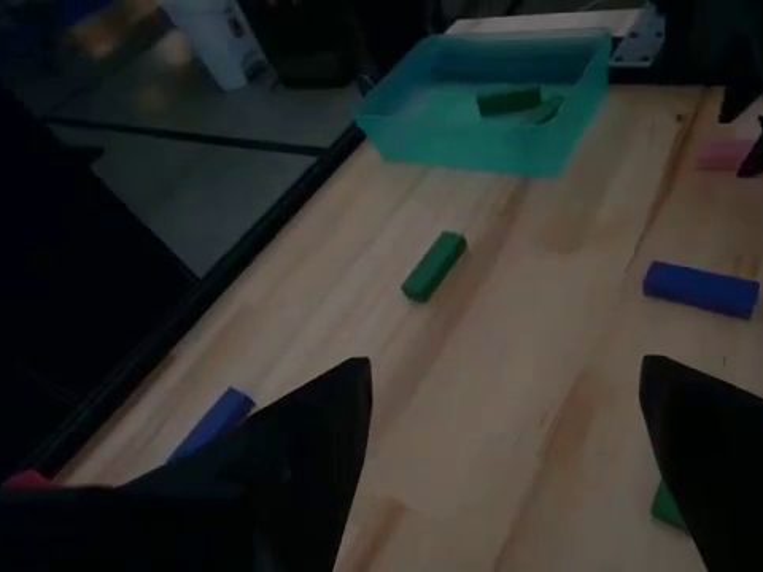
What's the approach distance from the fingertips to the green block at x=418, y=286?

34 centimetres

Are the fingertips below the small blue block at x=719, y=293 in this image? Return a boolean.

true

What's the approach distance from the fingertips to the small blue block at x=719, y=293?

25 centimetres

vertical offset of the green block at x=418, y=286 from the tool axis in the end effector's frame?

10 centimetres down

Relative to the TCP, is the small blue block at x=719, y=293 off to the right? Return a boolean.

true

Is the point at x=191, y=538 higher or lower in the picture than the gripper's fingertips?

lower

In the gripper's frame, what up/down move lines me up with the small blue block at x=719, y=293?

7 centimetres down

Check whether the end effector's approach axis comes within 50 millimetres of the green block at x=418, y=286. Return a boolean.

false

